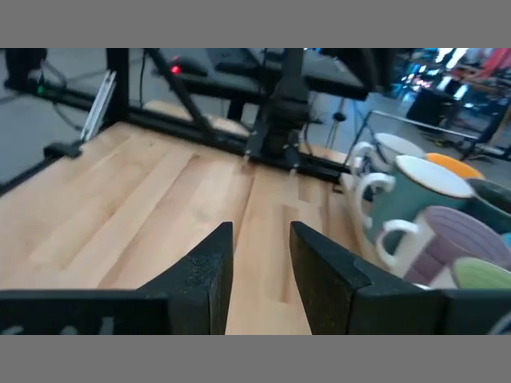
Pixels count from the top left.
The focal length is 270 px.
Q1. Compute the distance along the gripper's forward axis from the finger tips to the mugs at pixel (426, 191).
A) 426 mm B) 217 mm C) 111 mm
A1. B

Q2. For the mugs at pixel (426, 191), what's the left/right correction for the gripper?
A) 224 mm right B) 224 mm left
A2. A

